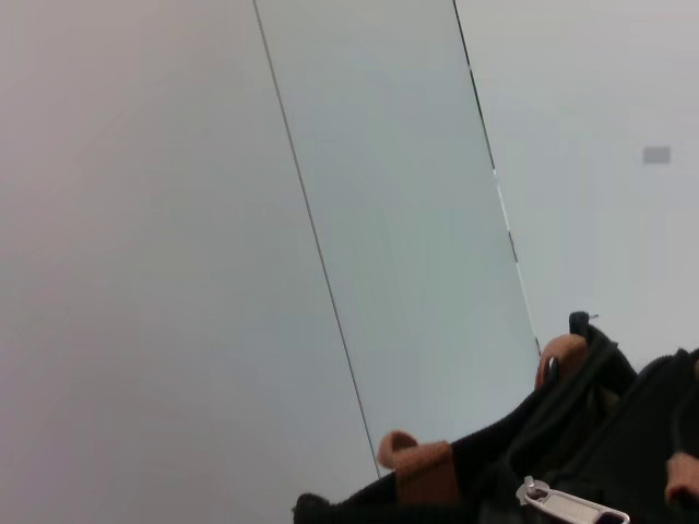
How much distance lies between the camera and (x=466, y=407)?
83.3cm

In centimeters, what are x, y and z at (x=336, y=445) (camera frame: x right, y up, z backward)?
(-0.5, -17.8, -65.6)

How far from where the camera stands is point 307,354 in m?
0.642

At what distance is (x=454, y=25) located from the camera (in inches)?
35.11

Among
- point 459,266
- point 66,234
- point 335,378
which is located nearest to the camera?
point 66,234

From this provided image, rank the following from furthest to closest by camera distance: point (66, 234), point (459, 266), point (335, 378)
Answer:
point (459, 266), point (335, 378), point (66, 234)

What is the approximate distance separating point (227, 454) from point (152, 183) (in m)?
0.231

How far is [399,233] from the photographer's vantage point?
772 mm

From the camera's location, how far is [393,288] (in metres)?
0.756

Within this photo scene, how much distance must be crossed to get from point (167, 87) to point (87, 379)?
0.242 metres

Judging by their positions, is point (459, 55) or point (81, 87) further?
point (459, 55)

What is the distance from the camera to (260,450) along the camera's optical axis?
1.915 ft

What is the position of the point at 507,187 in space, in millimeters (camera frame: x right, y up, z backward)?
(229, 108, -926)

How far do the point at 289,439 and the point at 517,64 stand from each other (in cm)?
56.1

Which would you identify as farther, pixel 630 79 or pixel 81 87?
pixel 630 79

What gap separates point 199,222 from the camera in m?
0.561

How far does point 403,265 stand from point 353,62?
0.235 m

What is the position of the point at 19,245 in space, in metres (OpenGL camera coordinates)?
(-0.216, 0.013, -0.450)

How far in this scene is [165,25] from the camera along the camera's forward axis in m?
0.553

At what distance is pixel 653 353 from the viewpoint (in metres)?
0.851

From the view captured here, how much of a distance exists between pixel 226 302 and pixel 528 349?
0.542 m

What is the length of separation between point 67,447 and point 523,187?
0.668 meters
